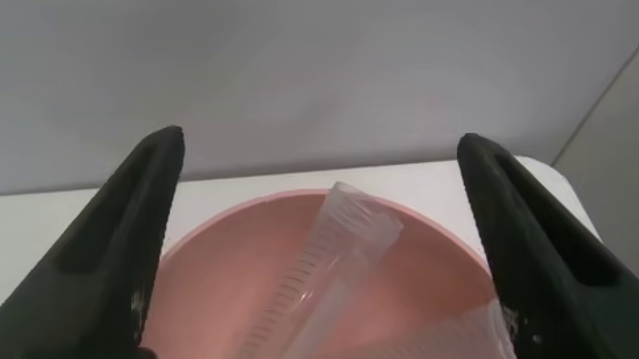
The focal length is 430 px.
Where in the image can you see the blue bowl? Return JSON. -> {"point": null}
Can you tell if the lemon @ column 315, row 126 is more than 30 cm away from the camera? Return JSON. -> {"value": null}
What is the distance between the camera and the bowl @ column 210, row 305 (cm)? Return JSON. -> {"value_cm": 18.6}
